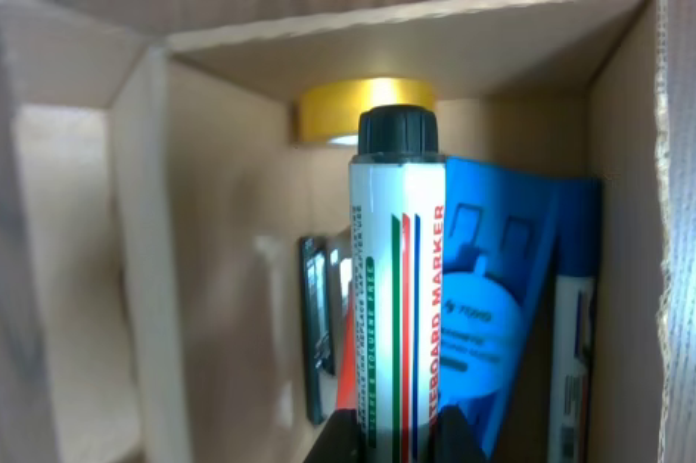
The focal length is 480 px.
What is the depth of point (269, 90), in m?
0.187
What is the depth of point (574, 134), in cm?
20.4
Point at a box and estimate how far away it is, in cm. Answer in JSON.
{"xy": [180, 176], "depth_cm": 15.2}
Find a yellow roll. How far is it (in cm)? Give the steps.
Position in the image: (333, 103)
Edge pixels: (298, 119), (430, 89)
Apparent size = sqrt((430 - 298)**2 + (119 - 89)**2) = 135 px
Real size ~ 5.5 cm
Distance from the camera = focal length * real size / apparent size = 480 * 5.5 / 135 = 19.6 cm
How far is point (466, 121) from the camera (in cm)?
21.5
